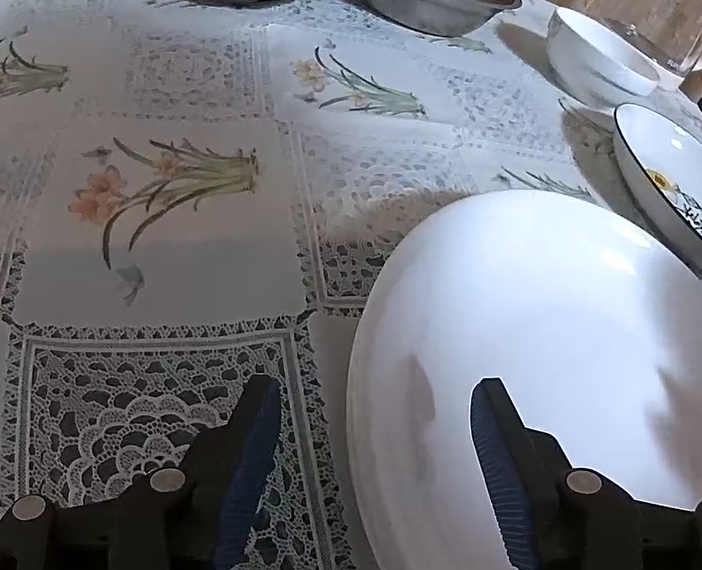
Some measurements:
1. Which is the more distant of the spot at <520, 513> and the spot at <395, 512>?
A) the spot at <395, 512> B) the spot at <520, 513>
A
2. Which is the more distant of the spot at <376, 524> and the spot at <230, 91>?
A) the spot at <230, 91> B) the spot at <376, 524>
A
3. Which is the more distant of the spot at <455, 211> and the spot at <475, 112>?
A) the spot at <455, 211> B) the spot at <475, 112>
B
